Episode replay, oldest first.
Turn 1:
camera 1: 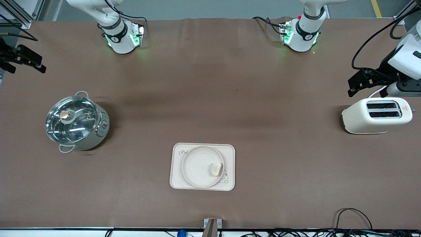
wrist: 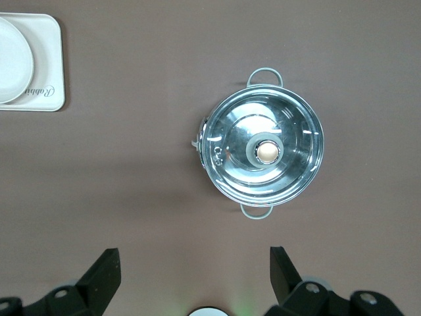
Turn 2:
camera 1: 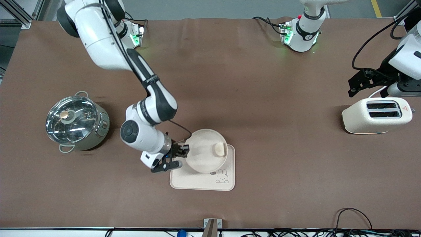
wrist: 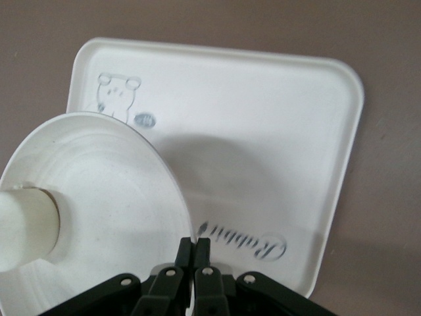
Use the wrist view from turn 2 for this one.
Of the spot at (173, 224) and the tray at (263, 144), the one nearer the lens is the spot at (173, 224).
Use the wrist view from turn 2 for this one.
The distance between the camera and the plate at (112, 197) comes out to 0.19 m.
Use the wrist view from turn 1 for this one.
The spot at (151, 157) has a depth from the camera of 0.64 m.
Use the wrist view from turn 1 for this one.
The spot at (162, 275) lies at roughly 0.69 m from the camera.
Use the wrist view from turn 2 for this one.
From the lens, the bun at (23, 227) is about 0.18 m away.
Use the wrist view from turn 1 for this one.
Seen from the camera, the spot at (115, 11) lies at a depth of 0.59 m.
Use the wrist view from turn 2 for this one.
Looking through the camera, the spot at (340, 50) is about 0.22 m away.
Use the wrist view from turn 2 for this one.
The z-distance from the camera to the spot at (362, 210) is 0.21 m.
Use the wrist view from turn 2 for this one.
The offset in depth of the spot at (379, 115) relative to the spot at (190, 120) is -0.05 m.
